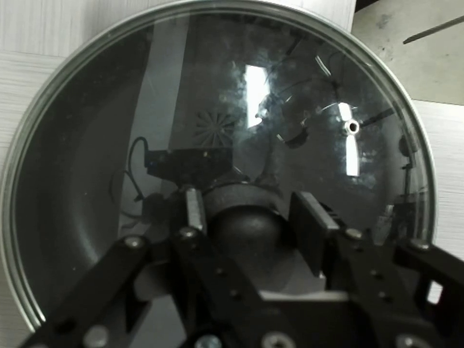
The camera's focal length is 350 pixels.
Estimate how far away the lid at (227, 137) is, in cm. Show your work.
True span ≈ 24.4 cm
Edge pixels: (3, 188), (408, 97)
Apparent span = √((408 - 3)² + (188 - 97)²) = 415 px
Distance = focal length × true span / apparent span = 350 × 24.4 / 415 = 20.6 cm
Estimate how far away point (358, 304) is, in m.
0.09
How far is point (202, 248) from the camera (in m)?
0.12
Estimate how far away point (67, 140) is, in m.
0.22
